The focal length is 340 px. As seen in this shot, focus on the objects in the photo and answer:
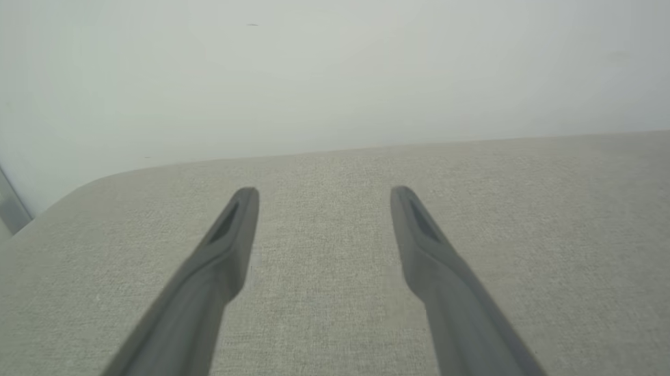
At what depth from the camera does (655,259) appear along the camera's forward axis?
0.800 feet

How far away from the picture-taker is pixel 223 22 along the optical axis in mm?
556

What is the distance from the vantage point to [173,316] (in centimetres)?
6.7

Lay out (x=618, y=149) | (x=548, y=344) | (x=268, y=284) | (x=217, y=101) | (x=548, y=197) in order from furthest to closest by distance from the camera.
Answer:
(x=217, y=101), (x=618, y=149), (x=548, y=197), (x=268, y=284), (x=548, y=344)

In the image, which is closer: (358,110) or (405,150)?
(405,150)

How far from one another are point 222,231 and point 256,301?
179 mm

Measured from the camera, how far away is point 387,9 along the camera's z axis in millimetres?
542

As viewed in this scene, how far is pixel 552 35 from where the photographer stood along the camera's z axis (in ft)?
1.842

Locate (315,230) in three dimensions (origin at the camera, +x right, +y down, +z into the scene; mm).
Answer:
(-18, 40, 312)

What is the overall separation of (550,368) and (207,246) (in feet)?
0.688

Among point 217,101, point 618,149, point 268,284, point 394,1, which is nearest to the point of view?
point 268,284

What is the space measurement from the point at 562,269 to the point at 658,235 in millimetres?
100

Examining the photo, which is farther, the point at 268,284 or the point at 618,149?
the point at 618,149

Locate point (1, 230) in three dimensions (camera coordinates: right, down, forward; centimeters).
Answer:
(-74.4, 9.7, 71.9)

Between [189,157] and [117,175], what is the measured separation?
205mm

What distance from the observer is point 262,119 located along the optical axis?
25.45 inches

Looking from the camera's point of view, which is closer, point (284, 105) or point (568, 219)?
point (568, 219)

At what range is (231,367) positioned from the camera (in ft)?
0.696

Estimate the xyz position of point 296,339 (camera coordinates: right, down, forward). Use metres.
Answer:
(-0.025, 0.100, 0.224)

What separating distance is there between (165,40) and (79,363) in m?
0.530

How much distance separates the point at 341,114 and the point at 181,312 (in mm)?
596

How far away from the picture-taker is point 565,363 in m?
0.194

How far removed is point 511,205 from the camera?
0.316m
